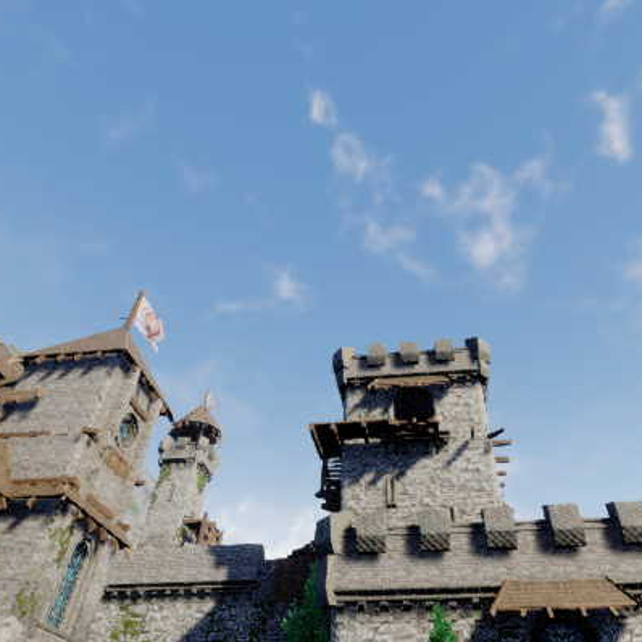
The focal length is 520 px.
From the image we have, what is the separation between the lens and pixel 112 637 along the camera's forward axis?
37.0 metres

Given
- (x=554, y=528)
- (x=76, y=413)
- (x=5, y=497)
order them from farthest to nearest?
(x=76, y=413)
(x=5, y=497)
(x=554, y=528)

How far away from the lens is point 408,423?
33.1m

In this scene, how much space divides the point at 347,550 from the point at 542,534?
9.10 m

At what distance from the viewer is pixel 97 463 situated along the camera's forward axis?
28472 mm

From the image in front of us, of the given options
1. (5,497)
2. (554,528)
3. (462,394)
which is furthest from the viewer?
(462,394)

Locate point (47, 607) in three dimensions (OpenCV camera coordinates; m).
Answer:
(-12.26, 13.13, 24.63)

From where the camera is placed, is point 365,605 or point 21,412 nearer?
point 365,605

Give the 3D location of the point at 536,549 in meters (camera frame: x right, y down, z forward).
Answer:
(9.87, 10.46, 22.60)

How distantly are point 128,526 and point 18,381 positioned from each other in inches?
427

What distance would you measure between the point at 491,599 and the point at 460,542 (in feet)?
8.51

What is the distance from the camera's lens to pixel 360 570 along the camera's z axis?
77.5 ft

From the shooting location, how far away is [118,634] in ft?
122

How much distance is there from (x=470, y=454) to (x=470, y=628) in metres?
12.4

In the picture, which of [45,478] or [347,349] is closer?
[45,478]

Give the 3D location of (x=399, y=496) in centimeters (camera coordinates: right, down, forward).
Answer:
(501, 1098, 3163)

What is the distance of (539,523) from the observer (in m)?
23.4

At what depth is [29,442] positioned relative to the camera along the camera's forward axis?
28.9 meters

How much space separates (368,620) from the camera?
22494mm

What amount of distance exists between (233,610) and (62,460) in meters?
17.3

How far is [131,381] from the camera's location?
3212 centimetres

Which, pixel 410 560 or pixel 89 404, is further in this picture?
pixel 89 404

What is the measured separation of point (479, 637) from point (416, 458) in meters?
12.7
